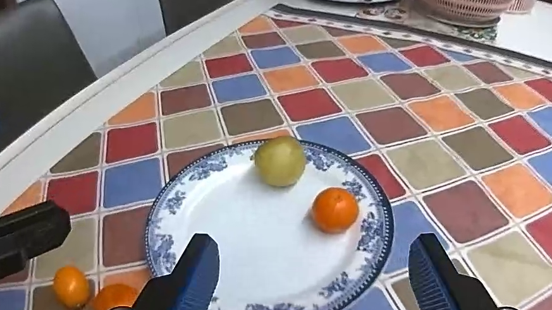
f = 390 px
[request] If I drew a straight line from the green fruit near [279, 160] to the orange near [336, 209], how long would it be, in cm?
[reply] approx. 7 cm
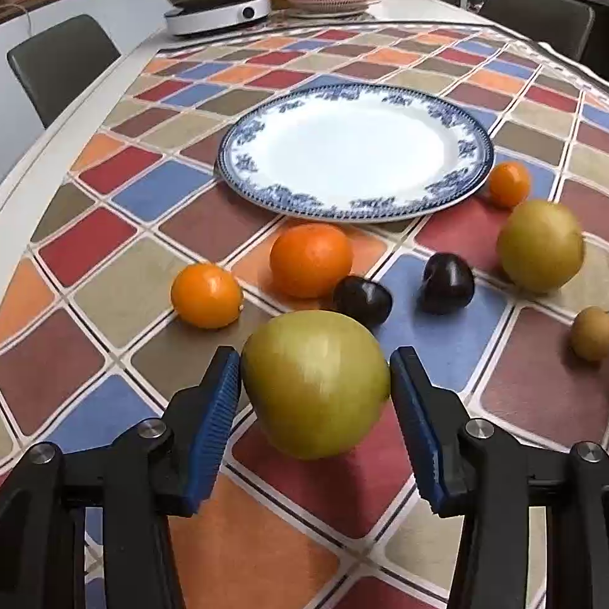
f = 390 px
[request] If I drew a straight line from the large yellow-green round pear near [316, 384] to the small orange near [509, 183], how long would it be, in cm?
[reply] approx. 20 cm
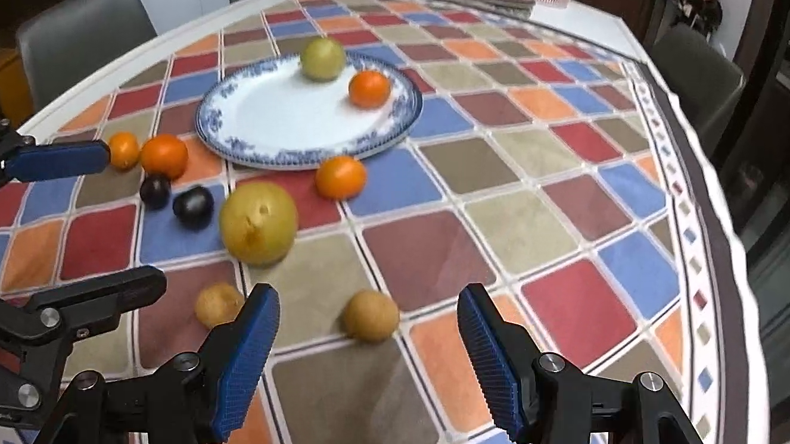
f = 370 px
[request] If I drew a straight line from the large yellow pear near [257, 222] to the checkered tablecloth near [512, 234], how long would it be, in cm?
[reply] approx. 17 cm
